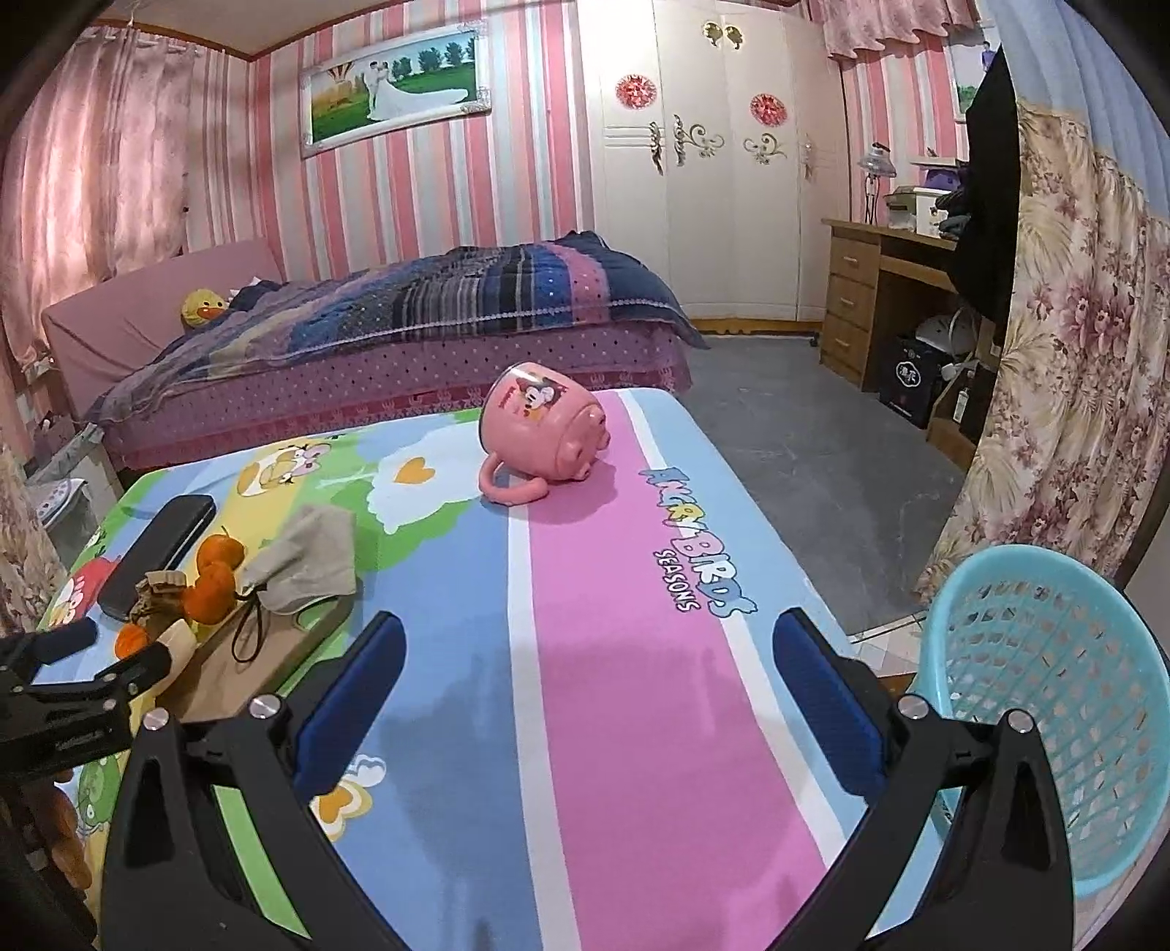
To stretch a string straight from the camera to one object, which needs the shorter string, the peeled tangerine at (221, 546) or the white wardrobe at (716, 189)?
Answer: the peeled tangerine
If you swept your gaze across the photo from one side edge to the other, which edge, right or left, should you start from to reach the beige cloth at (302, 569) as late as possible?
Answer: right
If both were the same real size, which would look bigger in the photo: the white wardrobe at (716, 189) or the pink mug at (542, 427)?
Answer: the pink mug
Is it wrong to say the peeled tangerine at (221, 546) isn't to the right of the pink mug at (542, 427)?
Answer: no
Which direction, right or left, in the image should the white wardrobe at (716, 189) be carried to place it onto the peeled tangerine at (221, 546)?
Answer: left
